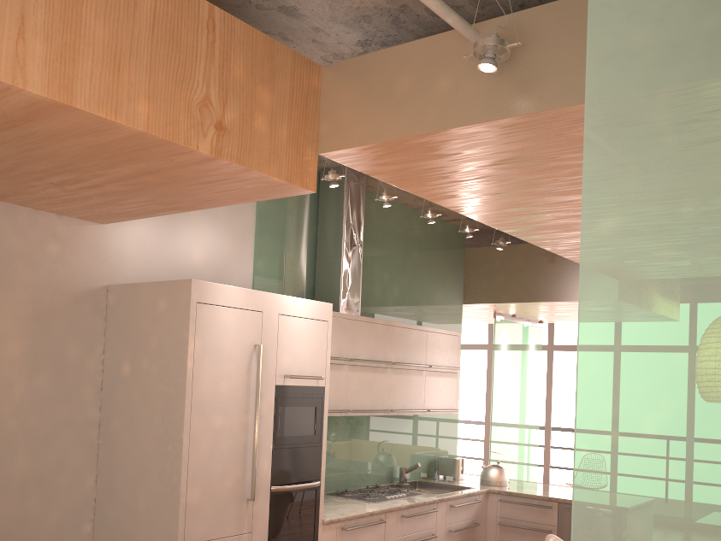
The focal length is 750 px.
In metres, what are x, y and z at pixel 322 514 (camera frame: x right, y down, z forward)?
(-0.24, 1.55, 4.65)

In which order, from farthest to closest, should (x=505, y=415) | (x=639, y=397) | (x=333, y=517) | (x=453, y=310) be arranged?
(x=505, y=415), (x=453, y=310), (x=333, y=517), (x=639, y=397)

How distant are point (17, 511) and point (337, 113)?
2.59 metres

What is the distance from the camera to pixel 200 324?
3.94 metres

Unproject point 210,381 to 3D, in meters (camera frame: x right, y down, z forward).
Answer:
(-0.80, 0.59, 3.97)

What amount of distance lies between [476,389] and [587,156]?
1106 cm

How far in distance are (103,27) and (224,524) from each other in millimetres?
2595

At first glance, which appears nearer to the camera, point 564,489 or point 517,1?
point 517,1

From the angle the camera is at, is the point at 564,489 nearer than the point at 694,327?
No

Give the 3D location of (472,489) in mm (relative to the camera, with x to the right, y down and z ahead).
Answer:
(970, 1890, 6403)

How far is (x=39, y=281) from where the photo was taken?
3990 mm

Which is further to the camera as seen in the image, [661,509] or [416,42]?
[416,42]

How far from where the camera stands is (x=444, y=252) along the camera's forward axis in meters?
7.47

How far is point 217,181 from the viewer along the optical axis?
3298mm

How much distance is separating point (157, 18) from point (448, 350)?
4.50 metres

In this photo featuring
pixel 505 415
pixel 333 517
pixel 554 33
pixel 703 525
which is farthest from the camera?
pixel 505 415

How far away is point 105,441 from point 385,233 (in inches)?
128

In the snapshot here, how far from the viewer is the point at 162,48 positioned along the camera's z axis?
2763 mm

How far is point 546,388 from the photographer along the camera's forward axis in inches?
458

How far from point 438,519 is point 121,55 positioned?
4391 millimetres

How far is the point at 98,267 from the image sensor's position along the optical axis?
429 cm

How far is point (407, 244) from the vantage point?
6928 millimetres

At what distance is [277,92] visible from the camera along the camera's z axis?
10.7 ft
